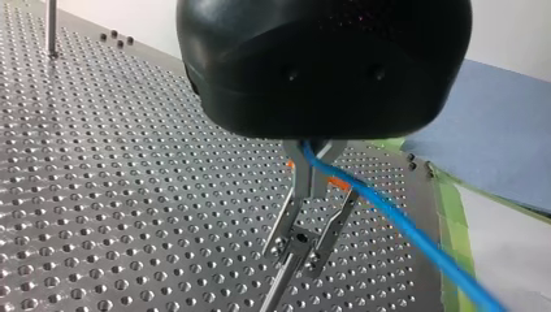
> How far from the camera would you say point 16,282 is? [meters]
0.262 m from the camera.
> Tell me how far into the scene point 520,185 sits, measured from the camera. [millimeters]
About 681 mm from the camera.
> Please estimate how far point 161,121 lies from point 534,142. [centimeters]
About 71.3 cm apart.
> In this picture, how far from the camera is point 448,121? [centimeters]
Looks like 79.9 cm.
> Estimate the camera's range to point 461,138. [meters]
Maybe 0.759 m.
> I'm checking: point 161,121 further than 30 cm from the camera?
Yep
